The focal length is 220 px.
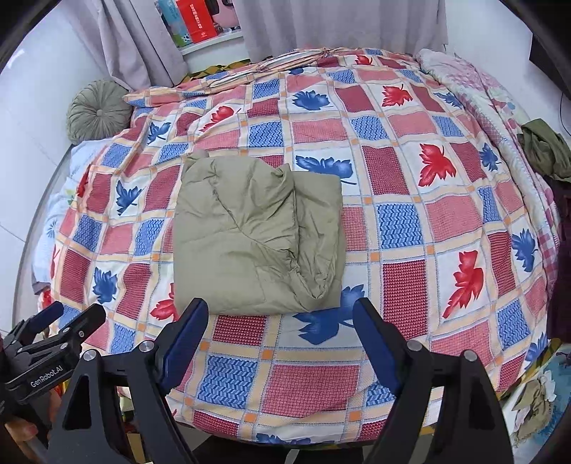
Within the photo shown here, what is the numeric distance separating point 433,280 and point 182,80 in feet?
4.602

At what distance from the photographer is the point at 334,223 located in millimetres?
334

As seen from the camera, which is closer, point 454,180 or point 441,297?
point 441,297

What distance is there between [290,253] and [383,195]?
275 millimetres

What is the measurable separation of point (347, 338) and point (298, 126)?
54.6 cm

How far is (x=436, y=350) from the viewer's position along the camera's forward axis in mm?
292

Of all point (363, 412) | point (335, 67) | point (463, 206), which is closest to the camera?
point (363, 412)

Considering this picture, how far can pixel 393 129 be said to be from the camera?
1.648ft

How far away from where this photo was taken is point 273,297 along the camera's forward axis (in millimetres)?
298

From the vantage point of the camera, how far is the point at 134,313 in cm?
42.0

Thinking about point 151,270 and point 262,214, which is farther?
point 151,270

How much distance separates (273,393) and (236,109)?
2.563ft

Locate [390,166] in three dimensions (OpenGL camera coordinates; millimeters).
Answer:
(278, 195, -475)

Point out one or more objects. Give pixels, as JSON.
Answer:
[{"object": "dark green crumpled cloth", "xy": [546, 149]}]

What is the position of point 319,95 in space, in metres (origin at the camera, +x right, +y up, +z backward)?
(0.130, 0.484, -0.589)

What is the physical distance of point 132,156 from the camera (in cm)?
59.9

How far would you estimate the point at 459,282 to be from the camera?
1.048ft

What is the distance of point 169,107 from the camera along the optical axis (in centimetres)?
68.2
